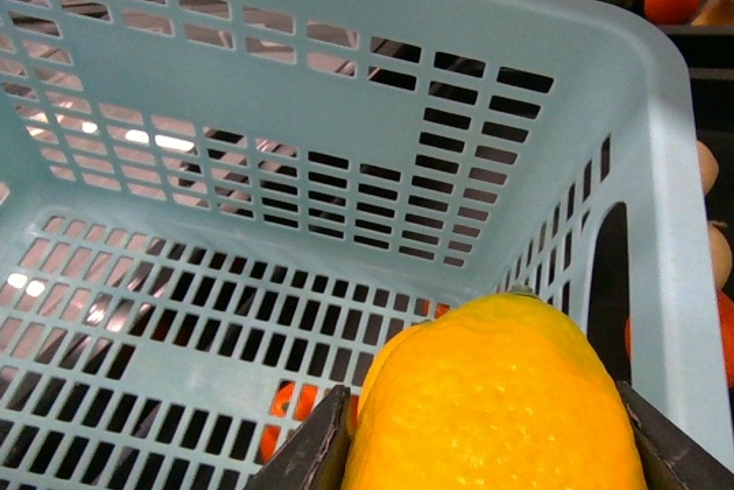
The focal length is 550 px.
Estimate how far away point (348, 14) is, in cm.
23.0
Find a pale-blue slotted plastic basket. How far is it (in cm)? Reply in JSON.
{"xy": [334, 60], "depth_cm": 25.9}
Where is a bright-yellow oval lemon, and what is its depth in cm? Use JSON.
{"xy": [490, 483], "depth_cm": 7.0}
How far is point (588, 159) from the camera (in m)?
0.244
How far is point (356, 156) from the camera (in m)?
0.290
